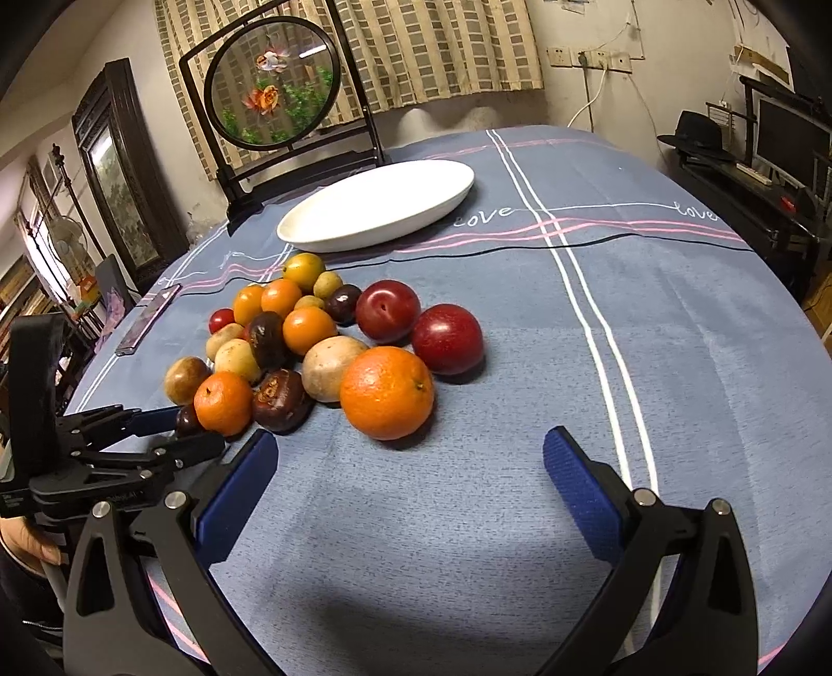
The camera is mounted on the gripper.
<question>the depth at the dark purple fruit @ (x=281, y=400)? I need it in cm. Tell me briefly.</question>
<answer>The dark purple fruit @ (x=281, y=400) lies at roughly 17.3 centimeters from the camera.</answer>
<question>the depth at the orange @ (x=388, y=386)? I need it in cm. Tell me briefly.</question>
<answer>The orange @ (x=388, y=386) lies at roughly 13.7 centimeters from the camera.</answer>
<question>the depth at the white oval plate? I need it in cm. Tell me briefly.</question>
<answer>The white oval plate lies at roughly 40.7 centimeters from the camera.</answer>
<question>How wide should I open the fingers to get around the orange @ (x=388, y=386)? I need it in cm. Tell me briefly.</question>
<answer>Width-wise, the orange @ (x=388, y=386) comes in at 4.3 centimeters.</answer>
<question>Calculate the distance from the orange @ (x=388, y=386) to the dark purple fruit @ (x=281, y=400). I need it in cm. Tell me briefly.</question>
<answer>As the crow flies, the orange @ (x=388, y=386) to the dark purple fruit @ (x=281, y=400) is 7.7 centimeters.</answer>
